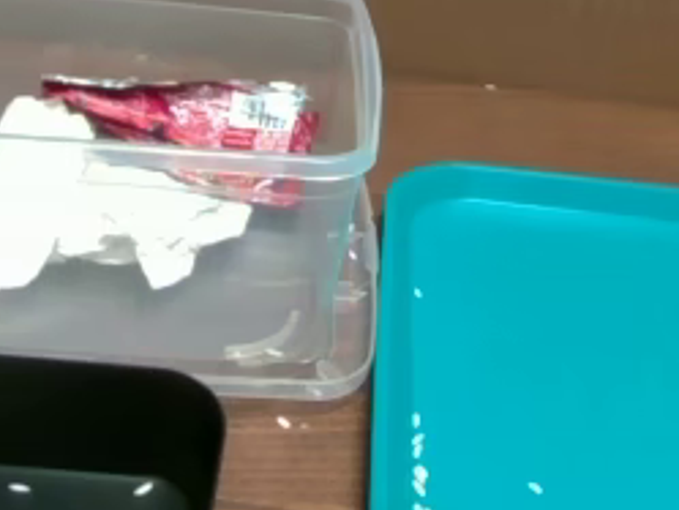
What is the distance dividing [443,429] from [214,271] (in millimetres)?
104

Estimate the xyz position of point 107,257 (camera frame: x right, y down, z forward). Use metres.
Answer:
(-0.084, 0.001, 0.326)

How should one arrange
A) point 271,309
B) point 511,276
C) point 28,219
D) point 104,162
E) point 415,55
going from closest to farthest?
point 104,162 → point 28,219 → point 271,309 → point 511,276 → point 415,55

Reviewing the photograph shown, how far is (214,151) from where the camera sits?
285 millimetres

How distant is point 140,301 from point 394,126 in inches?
9.75

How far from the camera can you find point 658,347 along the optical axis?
1.272 ft

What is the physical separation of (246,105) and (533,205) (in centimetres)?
16.2

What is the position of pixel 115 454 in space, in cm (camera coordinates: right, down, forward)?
(-7.4, 6.5, 30.2)

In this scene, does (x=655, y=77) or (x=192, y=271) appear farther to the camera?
(x=655, y=77)

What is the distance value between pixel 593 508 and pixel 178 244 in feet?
0.56

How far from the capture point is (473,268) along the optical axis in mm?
424

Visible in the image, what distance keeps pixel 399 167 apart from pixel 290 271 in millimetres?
201

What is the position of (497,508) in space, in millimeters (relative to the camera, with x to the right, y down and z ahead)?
(54, 86, 309)

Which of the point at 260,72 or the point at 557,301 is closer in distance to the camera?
the point at 557,301

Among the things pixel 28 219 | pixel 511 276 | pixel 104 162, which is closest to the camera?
pixel 104 162

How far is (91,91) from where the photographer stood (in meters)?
0.42

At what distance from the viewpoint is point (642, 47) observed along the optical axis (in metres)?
0.60

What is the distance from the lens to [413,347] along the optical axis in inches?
14.66

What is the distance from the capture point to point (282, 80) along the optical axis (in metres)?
0.45

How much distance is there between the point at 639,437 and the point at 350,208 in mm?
147

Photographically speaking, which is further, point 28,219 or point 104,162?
point 28,219

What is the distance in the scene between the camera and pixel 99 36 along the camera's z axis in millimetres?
437

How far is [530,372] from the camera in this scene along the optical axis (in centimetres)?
36.6
